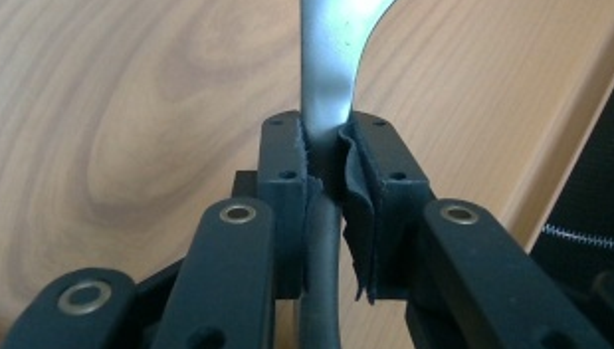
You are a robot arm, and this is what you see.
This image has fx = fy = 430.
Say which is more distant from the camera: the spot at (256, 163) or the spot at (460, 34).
spot at (460, 34)

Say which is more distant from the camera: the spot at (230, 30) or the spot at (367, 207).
spot at (230, 30)

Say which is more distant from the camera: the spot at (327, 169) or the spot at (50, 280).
spot at (50, 280)

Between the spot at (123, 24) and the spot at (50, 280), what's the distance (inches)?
3.3

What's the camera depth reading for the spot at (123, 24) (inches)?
5.5

